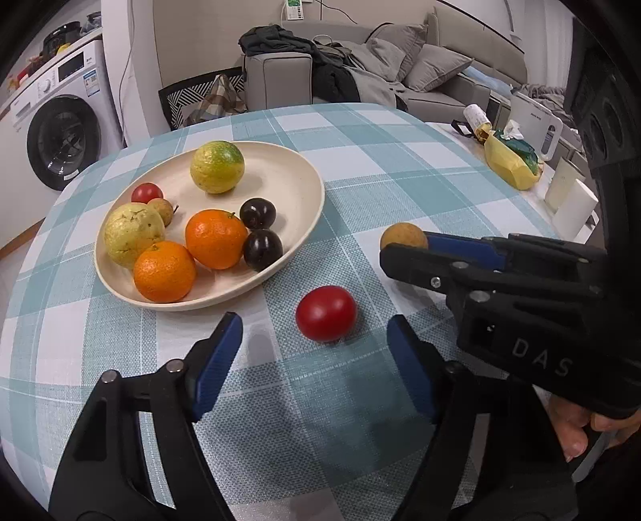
Q1. What's the camera depth reading for the spot at (350, 458)? Tell me briefly.
A1. Roughly 8.6 cm from the viewpoint.

Q2. What's the camera depth reading for the spot at (216, 268)? Tell me briefly.
A2. Roughly 14.2 cm from the viewpoint.

Q3. What's the camera depth reading for the spot at (274, 418)? Tell me briefly.
A3. Roughly 10.1 cm from the viewpoint.

Q4. What's the camera depth reading for the spot at (506, 195)? Tell me briefly.
A4. Roughly 23.8 cm from the viewpoint.

Q5. What's the camera depth reading for the spot at (181, 73)? Tell me briefly.
A5. Roughly 108.0 cm from the viewpoint.

Q6. What's the camera depth reading for the spot at (334, 376)? Tell me briefly.
A6. Roughly 11.6 cm from the viewpoint.

